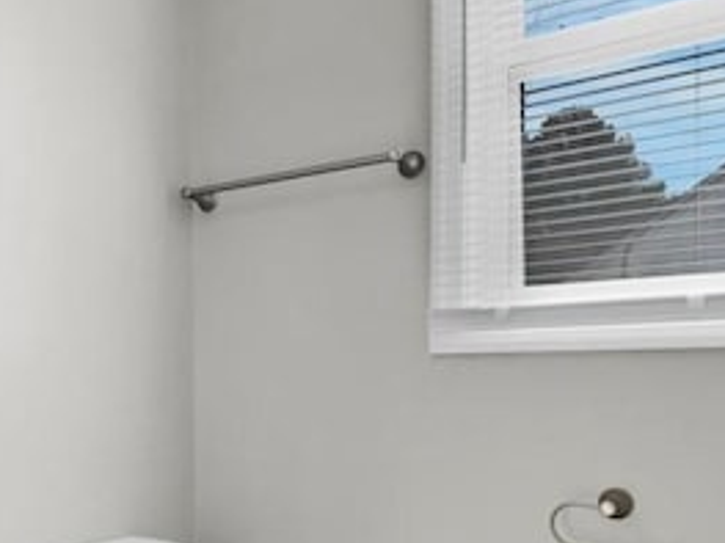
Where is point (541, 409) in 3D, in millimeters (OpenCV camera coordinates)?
(296, 242, 1647)

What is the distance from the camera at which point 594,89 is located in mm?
1722

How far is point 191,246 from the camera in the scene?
204cm

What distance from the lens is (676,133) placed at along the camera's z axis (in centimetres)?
165

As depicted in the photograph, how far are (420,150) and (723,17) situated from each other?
49 cm

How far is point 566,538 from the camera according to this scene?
1.60m

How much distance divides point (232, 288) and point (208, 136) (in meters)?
0.35

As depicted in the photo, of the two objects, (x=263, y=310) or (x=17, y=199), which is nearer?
(x=17, y=199)

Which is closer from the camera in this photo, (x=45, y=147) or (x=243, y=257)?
(x=45, y=147)

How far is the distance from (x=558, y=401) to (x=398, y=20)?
77 cm

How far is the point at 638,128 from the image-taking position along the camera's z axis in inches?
66.1

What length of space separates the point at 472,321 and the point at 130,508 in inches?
30.1

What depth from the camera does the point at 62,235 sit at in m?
1.67

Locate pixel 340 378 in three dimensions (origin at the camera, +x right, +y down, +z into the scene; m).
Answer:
(-0.05, 0.21, 1.83)

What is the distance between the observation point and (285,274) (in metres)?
1.91

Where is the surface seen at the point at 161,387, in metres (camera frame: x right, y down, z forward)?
(-0.43, 0.25, 1.91)

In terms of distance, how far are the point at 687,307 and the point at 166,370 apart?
3.25 feet

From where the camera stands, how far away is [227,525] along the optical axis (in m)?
1.92

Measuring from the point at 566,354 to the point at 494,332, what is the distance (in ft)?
0.40

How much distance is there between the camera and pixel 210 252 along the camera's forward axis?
2.01 m
